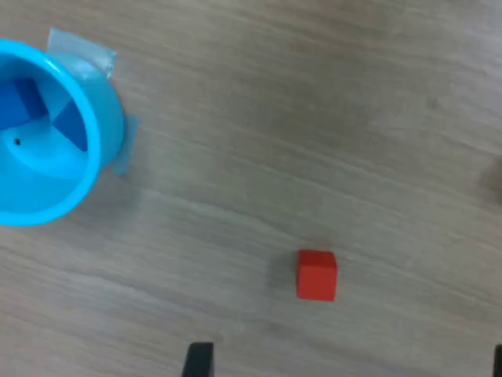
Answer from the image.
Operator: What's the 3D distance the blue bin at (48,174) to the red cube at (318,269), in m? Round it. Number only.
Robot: 0.19
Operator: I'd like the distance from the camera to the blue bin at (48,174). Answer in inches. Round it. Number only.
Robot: 13
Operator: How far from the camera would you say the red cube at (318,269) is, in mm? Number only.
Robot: 318
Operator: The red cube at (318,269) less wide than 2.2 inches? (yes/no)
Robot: yes
